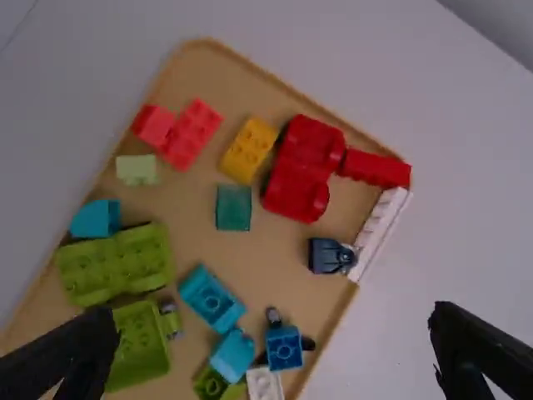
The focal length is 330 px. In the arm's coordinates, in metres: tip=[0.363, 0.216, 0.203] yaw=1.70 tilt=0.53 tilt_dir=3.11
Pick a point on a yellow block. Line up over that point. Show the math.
Yellow block: at (254, 141)
Spot straight below the gripper: (253, 253)
Error right in the image ≈ 0.001 m
Error up in the image ≈ 0.105 m
Image right, in the arm's axes = (cos(yaw), sin(yaw)) = (cos(1.70), sin(1.70)) = (-0.129, 0.992)
Image up, in the arm's axes = (-sin(yaw), cos(yaw)) = (-0.992, -0.129)
Move = error right * image right + error up * image up = 0.001 * (-0.129, 0.992) + 0.105 * (-0.992, -0.129) = (-0.104, -0.013) m
Goal = tip + move = (0.363, 0.216) + (-0.104, -0.013) = (0.259, 0.203) m
Length of the move = sqrt((-0.104)^2 + (-0.013)^2) = 0.105 m
Lined up to begin with (within 0.02 m)? 0.105 >= 0.02, so no
